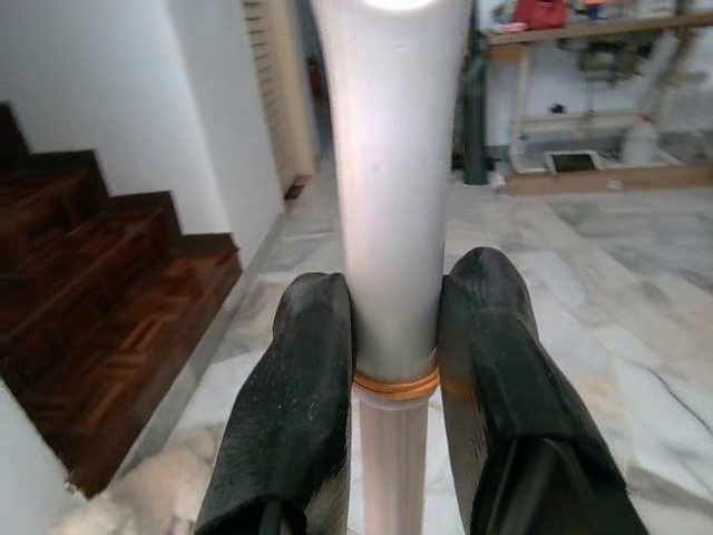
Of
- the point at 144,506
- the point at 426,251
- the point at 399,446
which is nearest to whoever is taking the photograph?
the point at 426,251

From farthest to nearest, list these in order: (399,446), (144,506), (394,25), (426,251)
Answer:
1. (144,506)
2. (399,446)
3. (426,251)
4. (394,25)

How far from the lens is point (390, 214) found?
0.259 feet

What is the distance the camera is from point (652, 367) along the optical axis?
1102mm

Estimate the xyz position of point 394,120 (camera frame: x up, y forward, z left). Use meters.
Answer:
(0.023, 0.071, -0.005)

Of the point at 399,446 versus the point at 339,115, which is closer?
the point at 339,115

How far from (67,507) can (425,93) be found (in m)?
1.00

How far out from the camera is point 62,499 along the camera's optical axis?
0.78 meters

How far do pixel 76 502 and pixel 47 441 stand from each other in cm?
13.7

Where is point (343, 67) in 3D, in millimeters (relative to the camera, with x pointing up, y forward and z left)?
(31, 69, 3)

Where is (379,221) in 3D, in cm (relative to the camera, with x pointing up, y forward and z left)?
(0.8, 8.0, -0.3)

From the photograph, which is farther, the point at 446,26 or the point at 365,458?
the point at 365,458

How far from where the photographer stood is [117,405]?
3.051 ft

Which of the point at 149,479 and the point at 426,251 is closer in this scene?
the point at 426,251

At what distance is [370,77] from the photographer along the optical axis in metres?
0.07

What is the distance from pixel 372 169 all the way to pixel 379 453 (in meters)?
0.07

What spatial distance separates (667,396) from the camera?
3.354 feet

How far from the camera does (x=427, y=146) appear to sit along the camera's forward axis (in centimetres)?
7.5

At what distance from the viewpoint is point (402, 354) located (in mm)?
94

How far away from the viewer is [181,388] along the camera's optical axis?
1.12 m

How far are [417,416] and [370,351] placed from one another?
1.04 inches

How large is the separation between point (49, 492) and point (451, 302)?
0.94m
